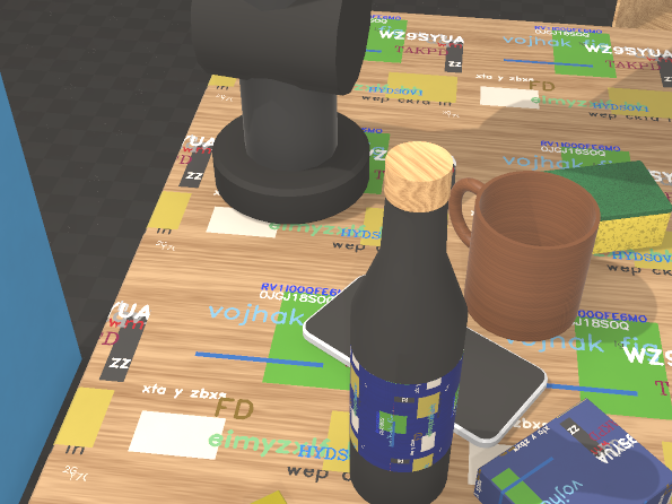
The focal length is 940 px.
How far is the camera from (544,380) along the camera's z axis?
61.0 cm

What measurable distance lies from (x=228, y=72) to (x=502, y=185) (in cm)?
21.5

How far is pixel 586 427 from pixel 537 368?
0.226 ft

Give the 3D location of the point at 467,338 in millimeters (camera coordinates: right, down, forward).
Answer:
(90, 59, 638)

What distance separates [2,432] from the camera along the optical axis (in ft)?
3.98

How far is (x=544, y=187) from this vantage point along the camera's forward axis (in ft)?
2.15

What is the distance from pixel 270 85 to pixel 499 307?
0.755 feet

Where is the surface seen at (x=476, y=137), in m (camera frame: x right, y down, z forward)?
(0.124, -0.101, 0.830)

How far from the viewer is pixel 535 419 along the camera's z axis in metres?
0.60

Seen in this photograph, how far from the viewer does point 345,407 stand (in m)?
0.60

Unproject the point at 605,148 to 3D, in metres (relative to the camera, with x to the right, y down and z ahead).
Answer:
(0.236, -0.091, 0.817)

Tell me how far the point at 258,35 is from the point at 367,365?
0.919 ft

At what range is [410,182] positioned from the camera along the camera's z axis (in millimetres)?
405

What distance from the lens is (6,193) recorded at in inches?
46.22

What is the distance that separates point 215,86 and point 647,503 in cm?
55.8

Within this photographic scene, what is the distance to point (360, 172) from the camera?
0.74m

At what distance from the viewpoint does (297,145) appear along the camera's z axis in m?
0.72

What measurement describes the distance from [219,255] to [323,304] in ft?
0.31
